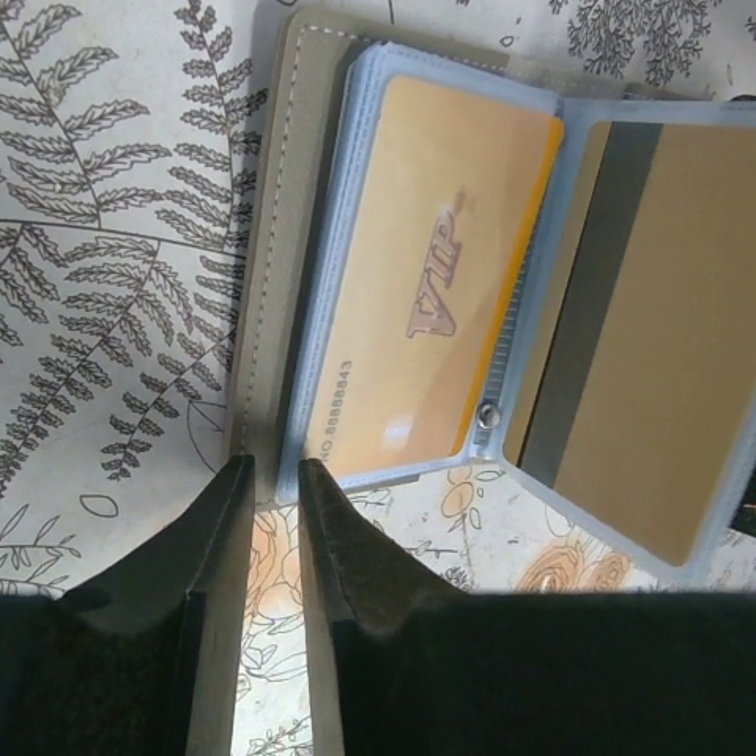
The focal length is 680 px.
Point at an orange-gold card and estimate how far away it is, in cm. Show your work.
Pixel: (465, 148)
Opposite edges: (381, 469), (477, 97)
Size in the image = √((477 - 381)² + (469 - 97)²) = 384 px
Actual size ≈ 8.3 cm
Distance from the camera = focal length · actual size / size in the image = 680 · 8.3 / 384 = 14.7 cm
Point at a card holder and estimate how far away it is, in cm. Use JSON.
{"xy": [632, 329], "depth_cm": 14.3}
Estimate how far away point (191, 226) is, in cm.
12.7
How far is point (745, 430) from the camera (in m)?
0.124
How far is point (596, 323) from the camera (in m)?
0.151
